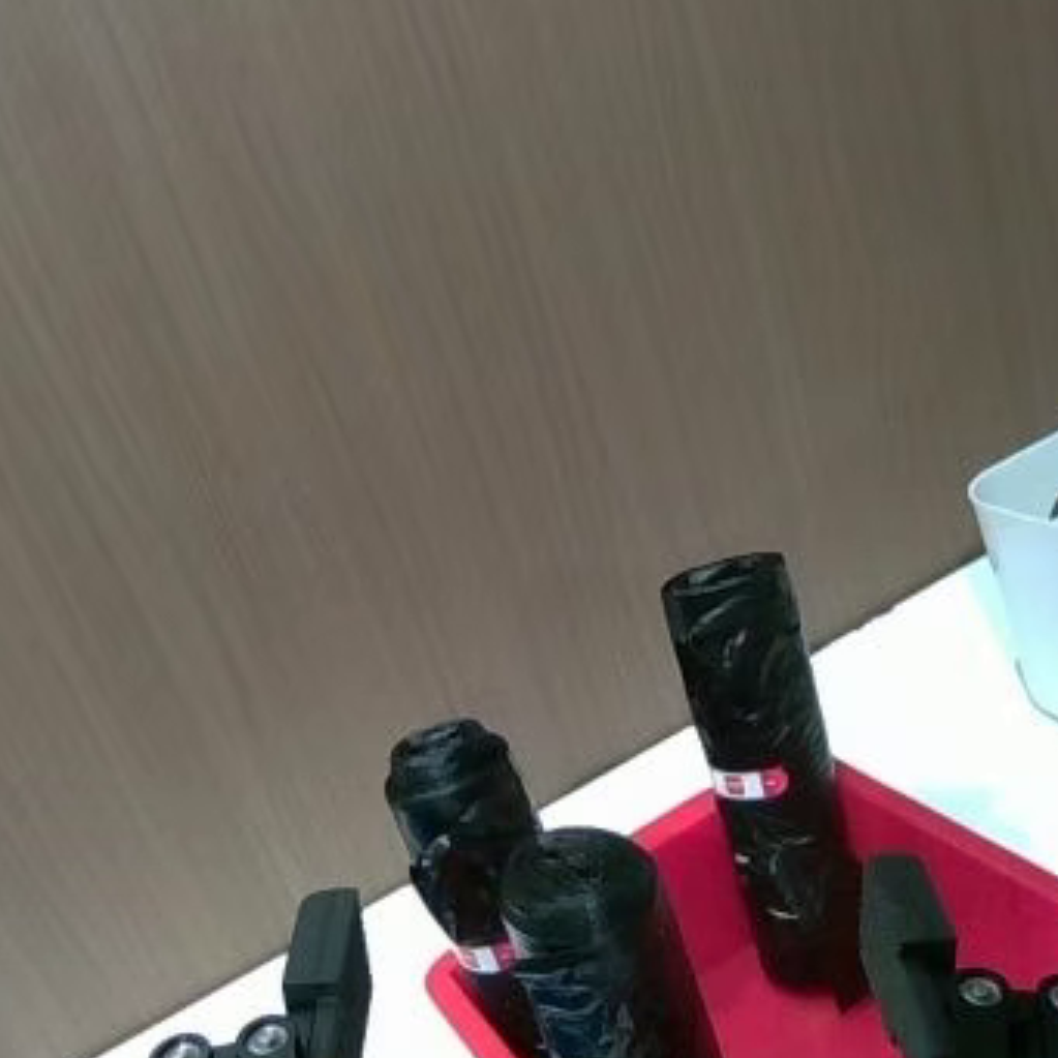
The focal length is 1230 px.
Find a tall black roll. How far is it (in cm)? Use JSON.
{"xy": [733, 618], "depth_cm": 42.0}
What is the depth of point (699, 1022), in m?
0.313
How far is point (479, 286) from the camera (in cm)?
57.0
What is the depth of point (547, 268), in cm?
58.4
